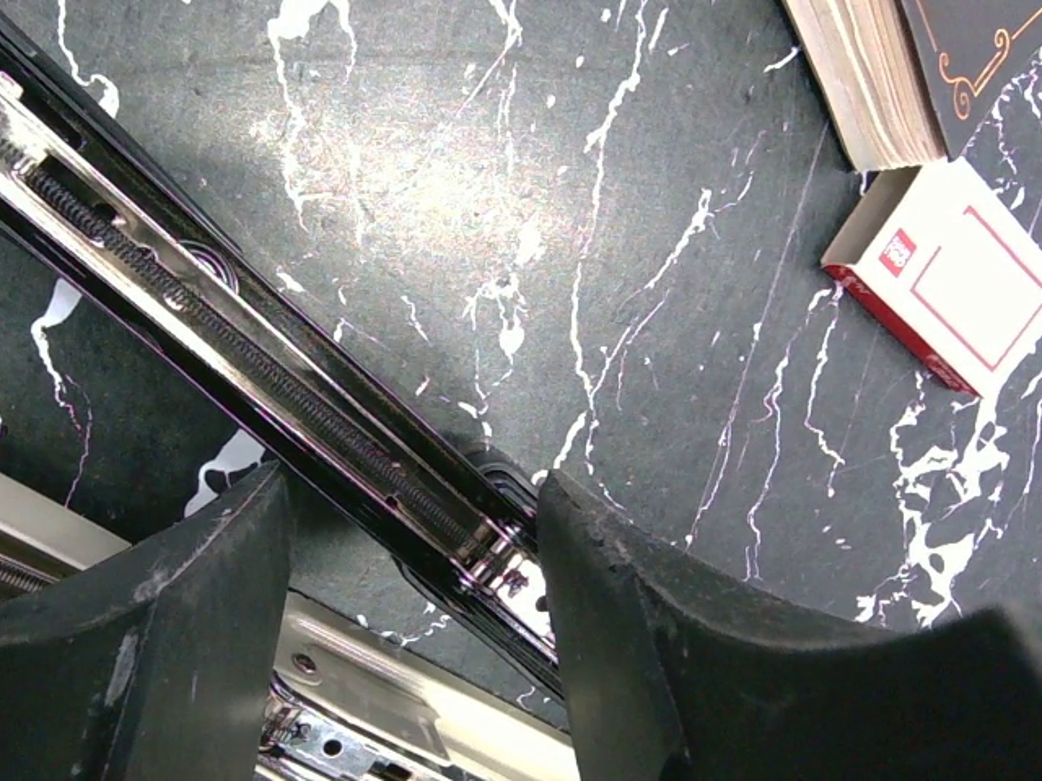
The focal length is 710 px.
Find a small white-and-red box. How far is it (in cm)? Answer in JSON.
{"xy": [935, 259], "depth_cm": 17.9}
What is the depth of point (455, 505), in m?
0.148
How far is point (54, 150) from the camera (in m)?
0.119
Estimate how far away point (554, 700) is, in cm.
19.6
